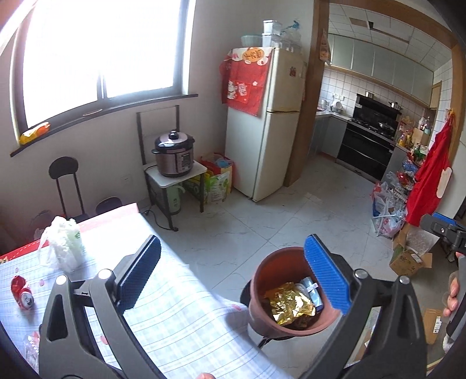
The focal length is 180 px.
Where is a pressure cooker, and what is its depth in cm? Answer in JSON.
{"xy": [175, 154], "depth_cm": 107.2}
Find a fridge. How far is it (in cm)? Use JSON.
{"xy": [271, 122], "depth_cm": 126.1}
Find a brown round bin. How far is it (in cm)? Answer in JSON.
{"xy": [256, 289], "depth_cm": 36.2}
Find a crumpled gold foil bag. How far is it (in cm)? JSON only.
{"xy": [291, 303], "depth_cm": 39.3}
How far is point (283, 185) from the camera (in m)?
1.993
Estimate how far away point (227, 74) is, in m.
1.329
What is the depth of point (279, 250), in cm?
45.6
